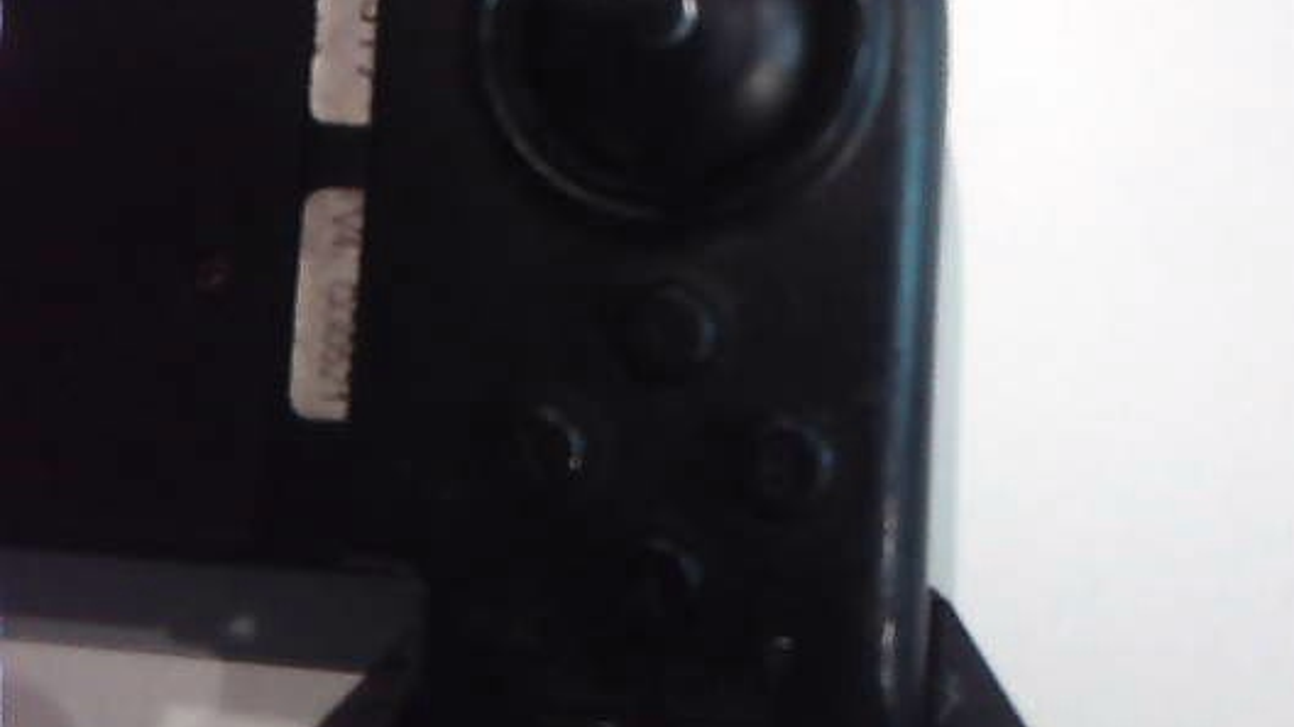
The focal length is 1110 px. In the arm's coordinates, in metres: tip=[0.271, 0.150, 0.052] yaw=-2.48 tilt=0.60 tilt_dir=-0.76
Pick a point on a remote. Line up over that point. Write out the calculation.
Remote: pixel (475, 30)
Going straight down, the gripper lands at: (692, 654)
Offset right in the image ≈ -0.015 m
Offset up in the image ≈ 0.050 m
Image right, in the arm's axes = (cos(yaw), sin(yaw)) = (cos(-2.48), sin(-2.48)) = (-0.789, -0.614)
Image up, in the arm's axes = (-sin(yaw), cos(yaw)) = (0.614, -0.789)
Move = offset right * image right + offset up * image up = -0.015 * (-0.789, -0.614) + 0.050 * (0.614, -0.789) = (0.043, -0.030) m
Target = tip + move = (0.271, 0.150) + (0.043, -0.030) = (0.314, 0.120) m
Length of the move = sqrt(0.043^2 + (-0.030)^2) = 0.052 m
Lined up to begin with (within 0.02 m)? 0.052 >= 0.02, so no
